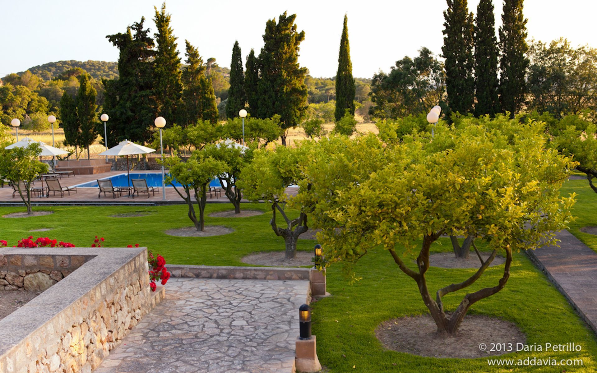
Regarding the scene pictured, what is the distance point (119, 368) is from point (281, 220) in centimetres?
1011

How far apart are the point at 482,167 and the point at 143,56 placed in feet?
109

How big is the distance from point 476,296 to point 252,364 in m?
3.32

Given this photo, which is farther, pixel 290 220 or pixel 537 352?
pixel 290 220

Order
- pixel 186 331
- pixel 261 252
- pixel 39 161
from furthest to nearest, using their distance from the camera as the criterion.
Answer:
pixel 39 161 > pixel 261 252 > pixel 186 331

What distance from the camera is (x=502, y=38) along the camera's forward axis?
30359 millimetres

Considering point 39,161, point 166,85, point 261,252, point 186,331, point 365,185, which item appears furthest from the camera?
point 166,85

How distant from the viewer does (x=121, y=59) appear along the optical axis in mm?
34719

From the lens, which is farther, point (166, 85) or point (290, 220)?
point (166, 85)

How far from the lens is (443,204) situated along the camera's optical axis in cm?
586

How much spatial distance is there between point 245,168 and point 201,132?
50.9 feet

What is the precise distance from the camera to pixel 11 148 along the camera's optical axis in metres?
17.4

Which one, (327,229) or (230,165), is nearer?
(327,229)

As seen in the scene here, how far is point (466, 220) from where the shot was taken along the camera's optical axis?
5715mm

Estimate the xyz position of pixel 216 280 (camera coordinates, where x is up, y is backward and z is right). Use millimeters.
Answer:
(-1783, -9594, -1553)

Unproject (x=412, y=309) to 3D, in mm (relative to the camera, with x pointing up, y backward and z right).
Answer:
(-1982, -8180, 1837)

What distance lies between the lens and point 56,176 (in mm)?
28547

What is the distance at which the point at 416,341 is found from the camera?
705 centimetres

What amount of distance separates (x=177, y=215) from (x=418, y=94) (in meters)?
23.9

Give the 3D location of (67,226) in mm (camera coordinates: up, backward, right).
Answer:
(-1216, -15406, -7028)

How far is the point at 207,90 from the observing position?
3728 centimetres

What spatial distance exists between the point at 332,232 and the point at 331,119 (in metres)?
56.4

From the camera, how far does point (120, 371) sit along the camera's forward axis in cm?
582
